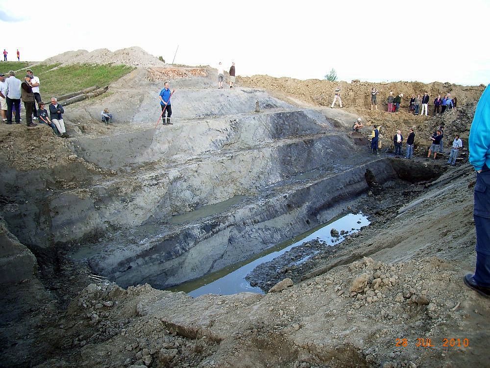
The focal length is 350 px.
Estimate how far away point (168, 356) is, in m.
4.301
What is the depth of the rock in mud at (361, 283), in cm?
448.4
